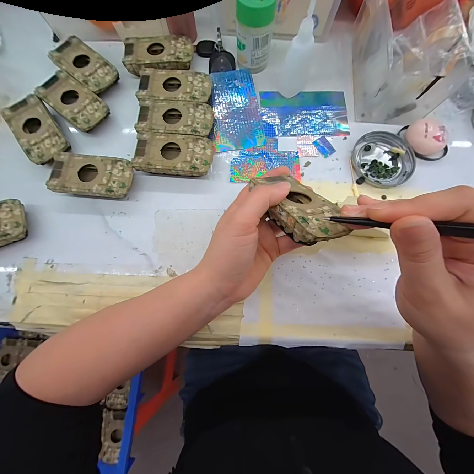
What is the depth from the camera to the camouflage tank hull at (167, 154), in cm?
27.2
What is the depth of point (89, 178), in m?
0.25
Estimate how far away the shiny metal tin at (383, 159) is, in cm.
27.9
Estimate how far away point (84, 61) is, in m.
0.29
